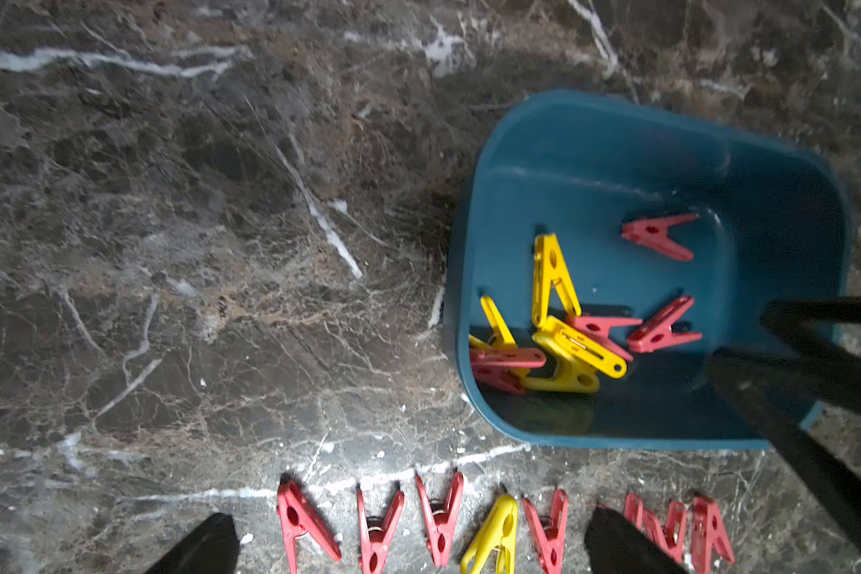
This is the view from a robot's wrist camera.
forward TCP travel left to the red clothespin seen at (302,522) = 0.08 metres
left or right from the fingertips to the yellow clothespin seen at (498,533) = Right
the yellow clothespin seen at (498,533) ahead of fingertips along the gripper's axis = 0.09 metres
gripper lateral delta to the red clothespin seen at (302,522) = Left: 0.06 metres
wrist cam up-down from the gripper axis to the yellow clothespin seen at (498,533) = Down: 0.14 metres
